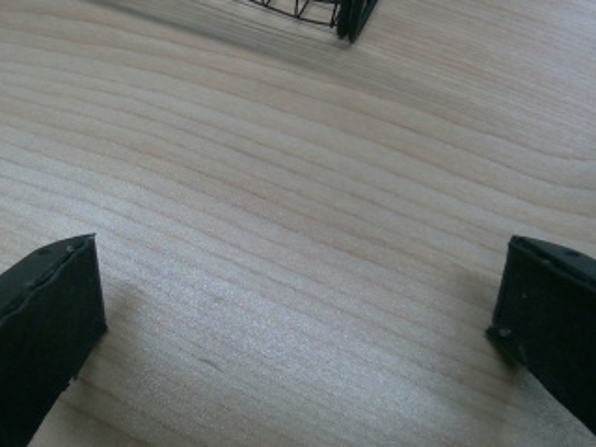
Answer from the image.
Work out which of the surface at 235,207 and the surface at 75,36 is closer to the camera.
The surface at 235,207

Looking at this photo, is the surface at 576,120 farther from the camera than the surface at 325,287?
Yes

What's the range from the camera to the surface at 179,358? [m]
Approximately 0.092m

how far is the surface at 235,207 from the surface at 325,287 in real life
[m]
Approximately 0.032m

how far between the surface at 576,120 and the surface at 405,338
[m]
Approximately 0.094m

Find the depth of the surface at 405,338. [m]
Approximately 0.099m

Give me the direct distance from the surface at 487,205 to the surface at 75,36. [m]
Approximately 0.146m

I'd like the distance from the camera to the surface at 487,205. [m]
Approximately 0.118m

